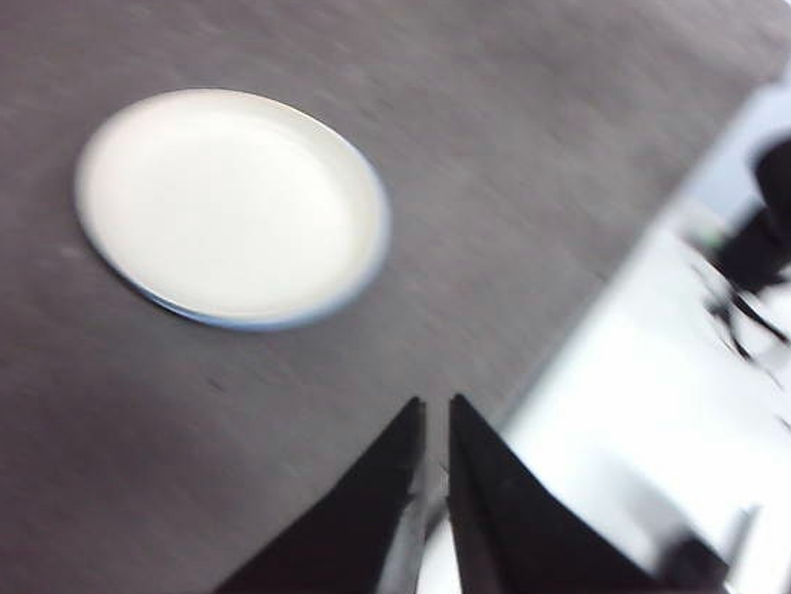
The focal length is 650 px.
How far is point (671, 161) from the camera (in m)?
0.662
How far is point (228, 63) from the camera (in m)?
0.579
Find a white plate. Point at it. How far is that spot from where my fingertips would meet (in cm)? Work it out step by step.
Where the fingertips would meet: at (443, 415), depth ≈ 12.3 cm
White plate: at (235, 209), depth ≈ 49.6 cm
Forward = object depth - fingertip depth = 49.6 - 12.3 = 37.3 cm
Right of the fingertips ≈ -15.6 cm
Down from the fingertips ≈ -6.8 cm
Straight-line distance = √(forward² + right² + down²) = √(37.3² + (-15.6)² + (-6.8)²) = 41.0 cm
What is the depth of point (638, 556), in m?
0.427
